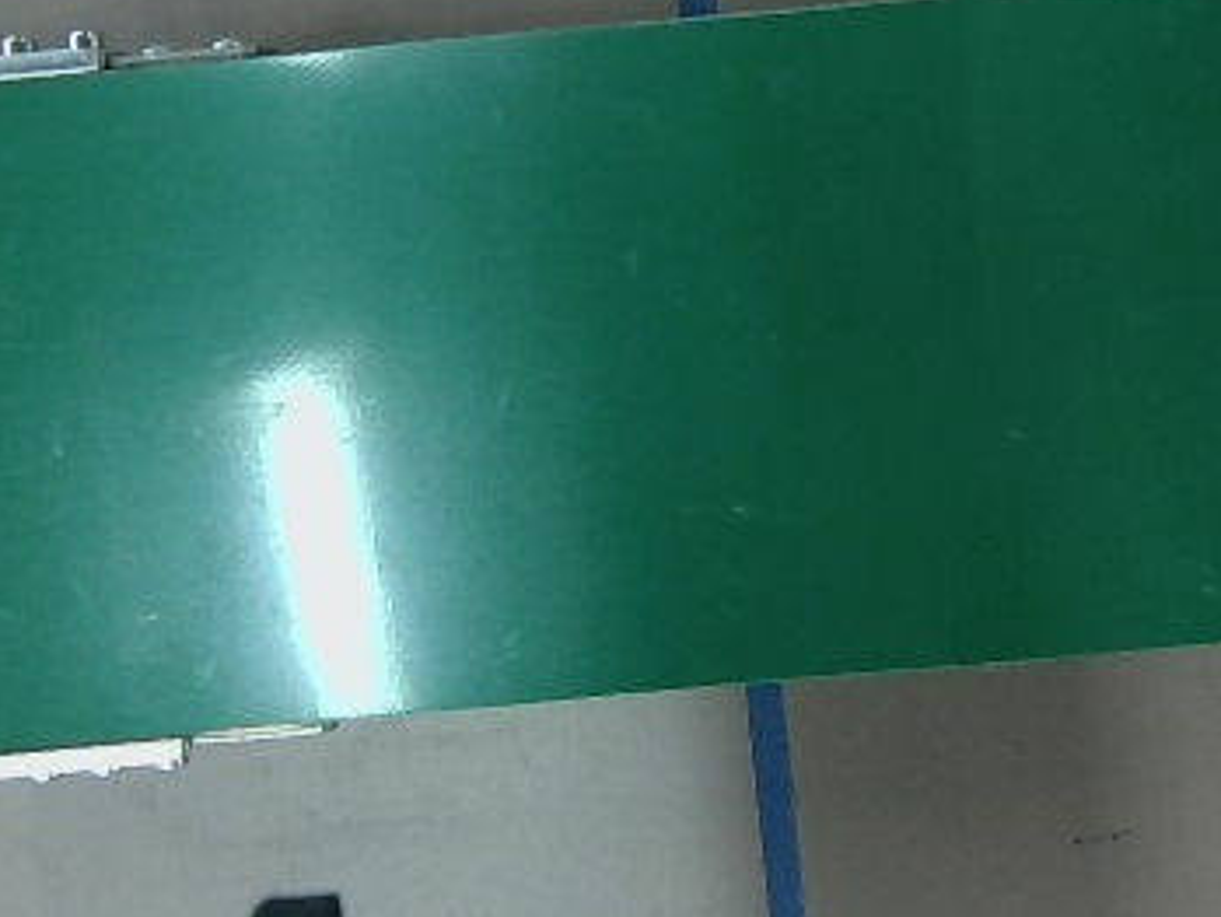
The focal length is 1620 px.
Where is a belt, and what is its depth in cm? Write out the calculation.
Position in the image: (795, 411)
Endpoints: (782, 15), (835, 674)
Apparent size = √((835 - 782)² + (674 - 15)²) = 661 px
Actual size ≈ 15.0 cm
Depth = focal length × actual size / apparent size = 1620 × 15.0 / 661 = 36.8 cm
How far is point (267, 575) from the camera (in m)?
0.368
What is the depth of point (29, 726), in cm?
36.9
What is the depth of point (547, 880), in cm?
44.4
